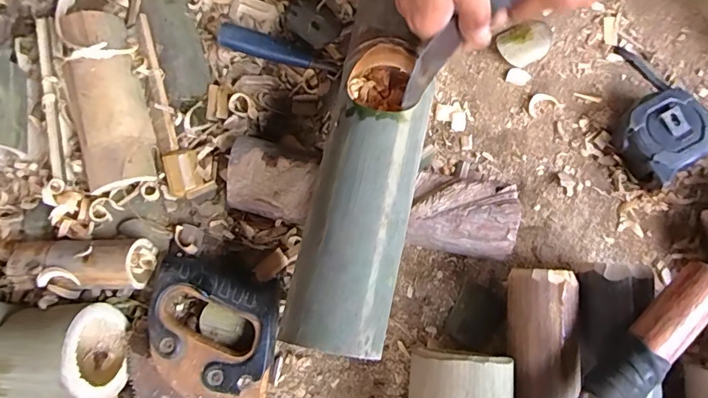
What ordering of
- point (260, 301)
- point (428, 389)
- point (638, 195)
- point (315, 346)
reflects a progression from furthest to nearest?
point (638, 195)
point (260, 301)
point (428, 389)
point (315, 346)

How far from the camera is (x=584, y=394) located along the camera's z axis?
1.069 ft

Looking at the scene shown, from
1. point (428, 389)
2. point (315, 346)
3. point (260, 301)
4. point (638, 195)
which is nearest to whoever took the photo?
point (315, 346)

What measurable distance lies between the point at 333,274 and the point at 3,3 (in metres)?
0.510

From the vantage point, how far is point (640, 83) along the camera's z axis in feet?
1.541

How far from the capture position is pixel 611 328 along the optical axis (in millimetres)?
354

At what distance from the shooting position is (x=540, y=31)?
1.554ft

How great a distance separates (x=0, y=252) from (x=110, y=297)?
11.7cm

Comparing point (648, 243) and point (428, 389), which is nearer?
point (428, 389)

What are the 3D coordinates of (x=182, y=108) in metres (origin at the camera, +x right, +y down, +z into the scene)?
(-0.174, -0.092, 0.461)

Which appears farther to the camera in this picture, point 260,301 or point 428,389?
point 260,301

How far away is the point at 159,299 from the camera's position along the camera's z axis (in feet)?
1.312

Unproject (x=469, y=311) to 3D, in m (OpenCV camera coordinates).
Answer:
(0.109, 0.106, 0.420)

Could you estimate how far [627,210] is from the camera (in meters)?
0.439

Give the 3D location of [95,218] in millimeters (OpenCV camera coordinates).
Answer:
(-243, 18, 428)

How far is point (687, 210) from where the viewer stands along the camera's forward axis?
43.6 centimetres

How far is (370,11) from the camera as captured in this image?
0.389 meters

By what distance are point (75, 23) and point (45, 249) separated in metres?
0.237

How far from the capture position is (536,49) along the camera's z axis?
0.474 m

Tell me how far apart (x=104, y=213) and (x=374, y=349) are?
0.292m

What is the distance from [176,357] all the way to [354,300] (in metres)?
0.190

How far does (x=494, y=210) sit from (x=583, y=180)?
0.121 metres
